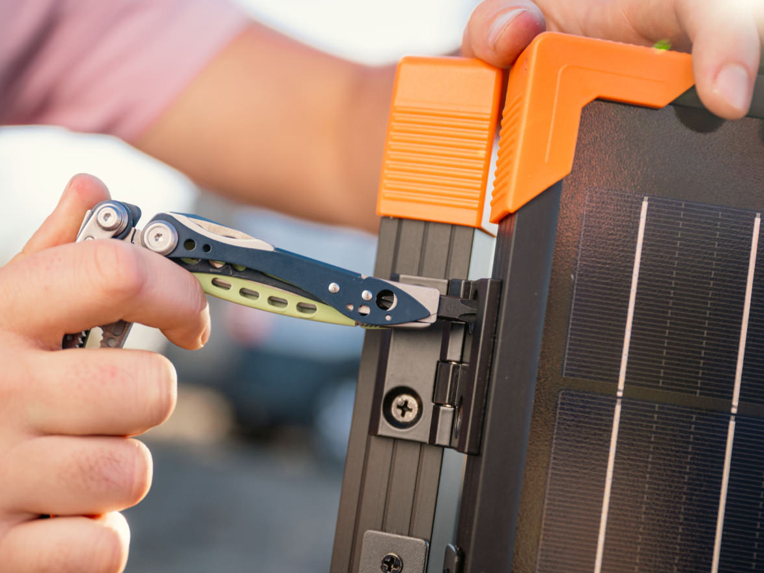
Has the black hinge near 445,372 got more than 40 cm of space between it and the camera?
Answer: No.
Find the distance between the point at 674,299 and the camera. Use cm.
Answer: 21.1
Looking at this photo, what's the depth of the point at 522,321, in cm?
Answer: 21.2
